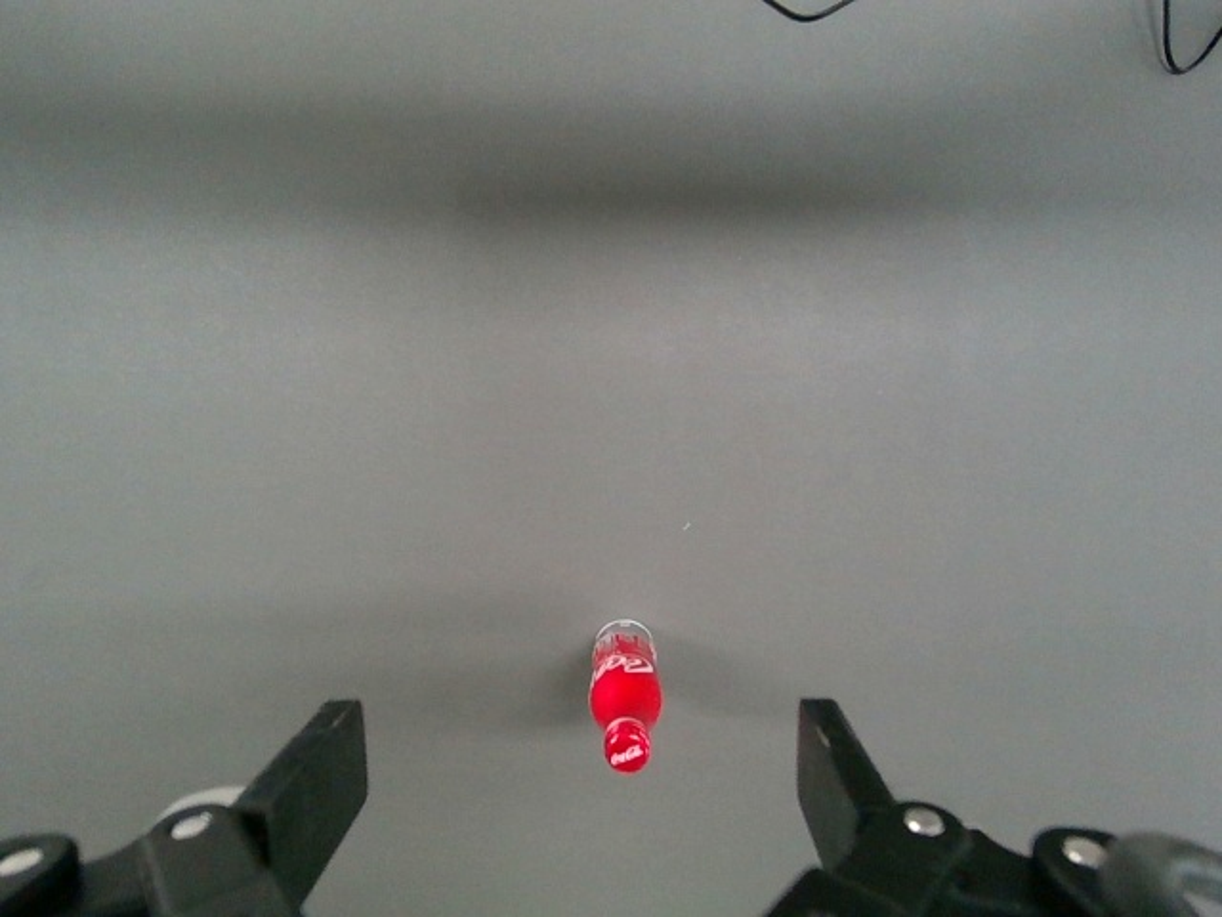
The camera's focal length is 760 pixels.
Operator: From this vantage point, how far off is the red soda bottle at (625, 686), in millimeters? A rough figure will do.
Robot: 538
